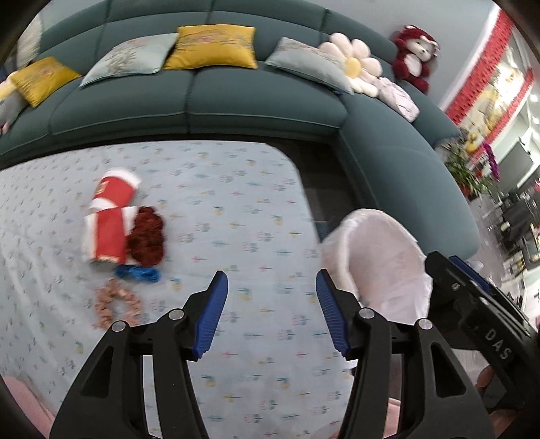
For my depth test, please say which of the surface at 309,175 and the surface at 222,71 is the farther object. The surface at 309,175 is the more distant one.
How far is the surface at 443,216 to the surface at 309,175 (inches)? 28.0 inches or so.
Let me check the distance from the surface at 222,71 to the surface at 402,277. (Unit: inches) Best guess: 38.3 inches.
From this vantage point, how far off is the surface at 348,150 (inches)? Roughly 32.0 inches from the viewpoint.
Please give distance of the surface at 370,92 from the surface at 348,150. (Unit: inches) That's roughly 26.1 inches.
